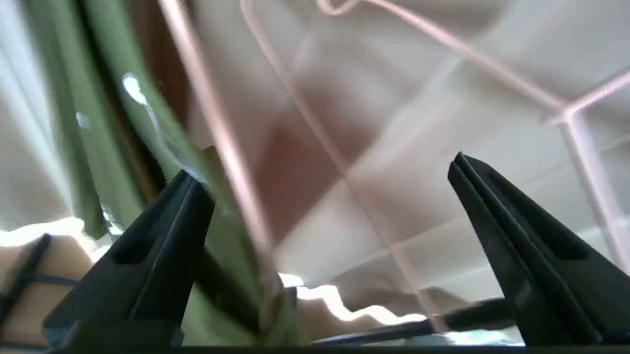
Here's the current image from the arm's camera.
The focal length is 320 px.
**Question:** Tell me if the spot at (x=40, y=234) is farther away than the spot at (x=547, y=19).
A) No
B) Yes
**Answer:** B)

**Question:** Could you estimate how far the spot at (x=487, y=29) is from the camera?
A) 59cm
B) 32cm
C) 107cm
**Answer:** B)

**Question:** Find the depth of the spot at (x=47, y=285).
A) 44cm
B) 24cm
C) 81cm
**Answer:** C)

**Question:** camera to the spot at (x=439, y=96) distance pls
A) 40cm
B) 20cm
C) 57cm
D) 29cm
**Answer:** A)

**Question:** What's the depth to the spot at (x=447, y=128)?
A) 44cm
B) 30cm
**Answer:** A)

**Question:** How far is the spot at (x=578, y=78) from me, looking through this camera?
A) 61cm
B) 35cm
**Answer:** B)

